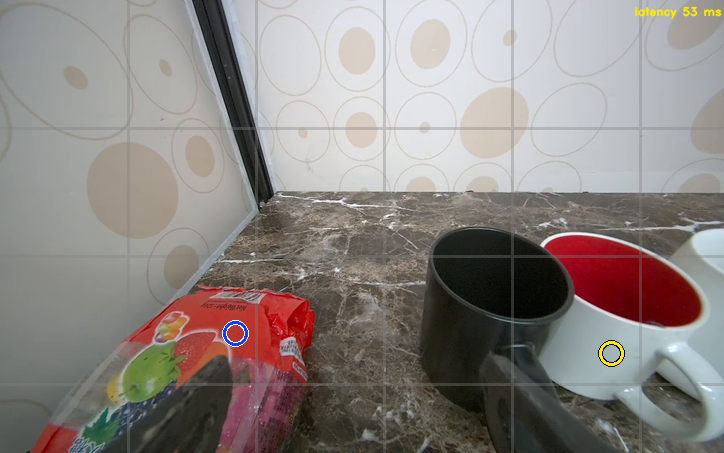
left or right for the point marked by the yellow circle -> right
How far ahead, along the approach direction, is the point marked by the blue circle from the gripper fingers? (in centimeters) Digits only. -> 7.0
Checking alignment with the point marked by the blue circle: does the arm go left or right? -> left
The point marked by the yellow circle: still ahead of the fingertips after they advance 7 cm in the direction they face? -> no
